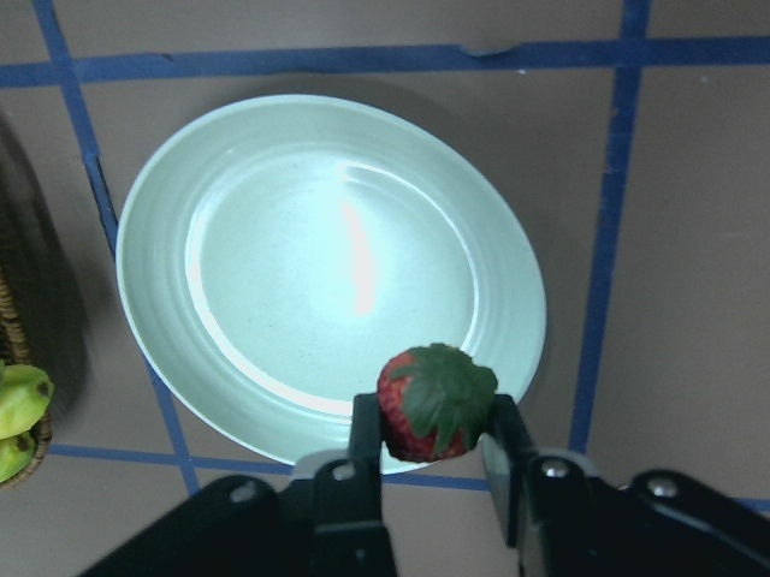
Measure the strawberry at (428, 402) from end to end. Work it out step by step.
True span ≈ 2.8 cm
Endpoints: (380, 409), (494, 394)
Span in the image = √((494 - 380)² + (409 - 394)²) = 115 px
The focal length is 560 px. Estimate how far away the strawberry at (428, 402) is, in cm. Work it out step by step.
Depth = focal length · true span / span in the image = 560 · 2.8 / 115 = 13.6 cm
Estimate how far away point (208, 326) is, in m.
0.29
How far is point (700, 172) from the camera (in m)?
0.23
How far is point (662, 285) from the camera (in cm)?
25.5
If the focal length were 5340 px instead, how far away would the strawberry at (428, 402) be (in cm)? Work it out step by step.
Depth = focal length · true span / span in the image = 5340 · 2.8 / 115 = 130.0 cm
